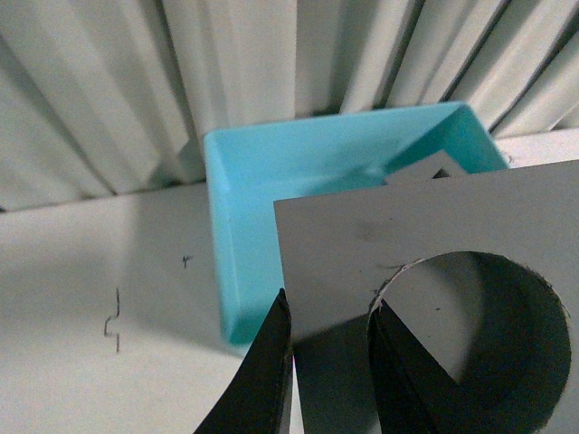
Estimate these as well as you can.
**Question:** Is the point at (475, 259) out past 20 centimeters from the camera?
**Answer:** no

**Question:** How much is the distance from the point at (160, 124) to the point at (220, 55)? Reply in plain English.
**Answer:** As the crow flies, the point at (160, 124) to the point at (220, 55) is 10.7 centimeters.

**Question:** Estimate depth: the point at (191, 125). Reply in plain English.
**Answer:** The z-distance from the camera to the point at (191, 125) is 38.2 centimeters.

**Question:** what is distance of the point at (185, 315) to the camera
Reply in plain English.
**Answer:** From where the picture was taken, the point at (185, 315) is about 38.7 centimeters away.

**Question:** What distance is the point at (160, 124) from the camera at? Reply in plain English.
**Answer:** Along the camera's viewing axis, the point at (160, 124) is 36.9 centimeters out.

**Question:** what depth is the point at (557, 361) at
Reply in plain English.
**Answer:** The camera is separated from the point at (557, 361) by 9.5 centimeters.

